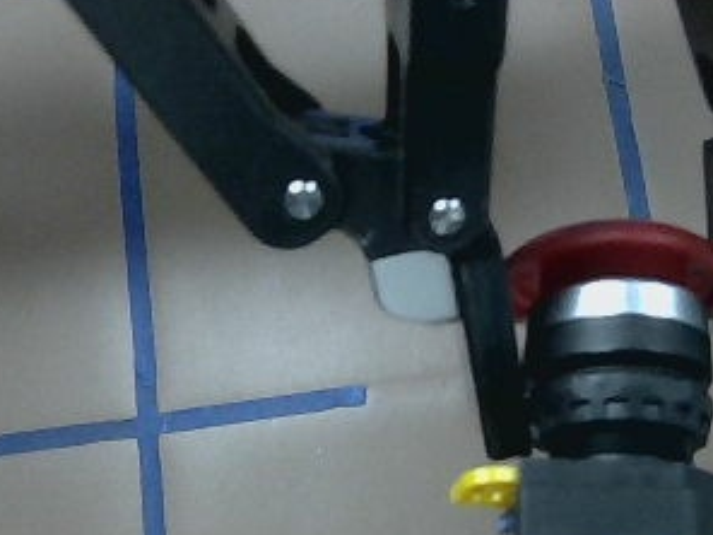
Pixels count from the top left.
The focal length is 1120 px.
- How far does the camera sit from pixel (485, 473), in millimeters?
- Around 160 mm.
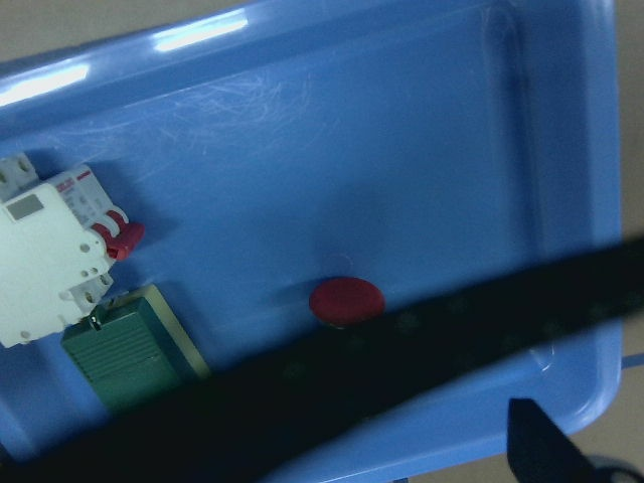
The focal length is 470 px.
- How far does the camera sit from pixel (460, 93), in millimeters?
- Around 222 mm.
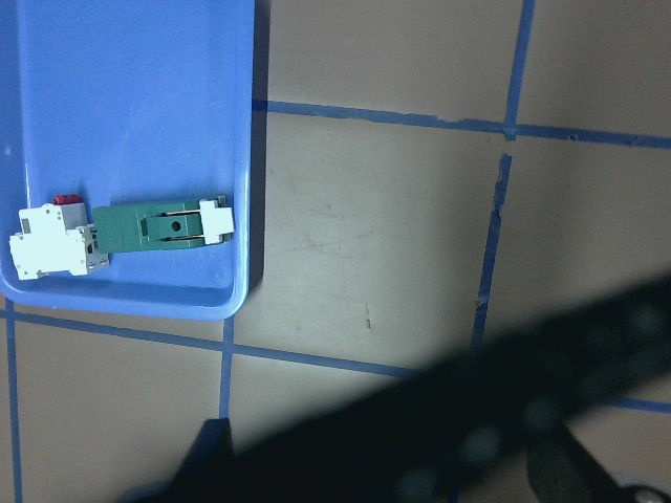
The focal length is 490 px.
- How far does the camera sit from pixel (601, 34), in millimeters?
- Around 399 mm.
